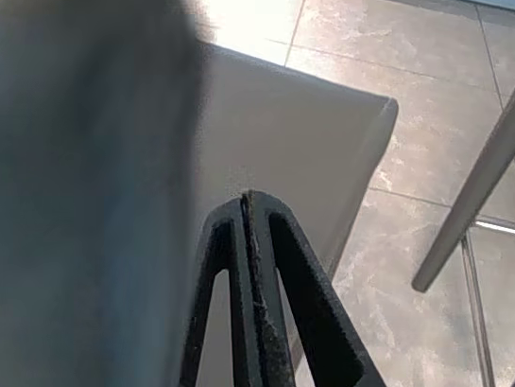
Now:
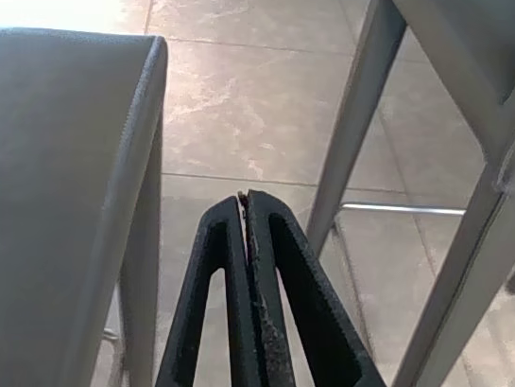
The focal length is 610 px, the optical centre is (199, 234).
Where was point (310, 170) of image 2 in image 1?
[438, 190]
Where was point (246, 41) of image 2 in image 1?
[386, 61]
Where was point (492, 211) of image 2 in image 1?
out of view
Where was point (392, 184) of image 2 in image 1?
out of view
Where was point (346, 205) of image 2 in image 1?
[478, 223]
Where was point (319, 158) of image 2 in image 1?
[447, 180]
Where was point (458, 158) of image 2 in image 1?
out of view
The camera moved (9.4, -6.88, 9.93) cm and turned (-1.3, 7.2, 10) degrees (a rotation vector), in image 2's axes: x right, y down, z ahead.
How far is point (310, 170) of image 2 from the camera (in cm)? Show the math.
Same point in image 1: (438, 190)
Lens distortion: small
Corrected for the turn = (438, 190) rotated by (1.3, -7.2, -10) degrees = (342, 145)
Disparity in x = 342 - 310 = 32 px
Pixels from centre = 342 - 199 = 143 px
Depth = (focal length * move right - pixels from centre * move ahead) / disparity = (610 * 9.4 - 143 * 9.93) / 32 = (5734 - 1419.99) / 32 = 4314.01 / 32 = 134.8 cm
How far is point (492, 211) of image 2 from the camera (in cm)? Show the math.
Same point in image 1: out of view, so can't triangulate
Depth ≈ 45.8 cm
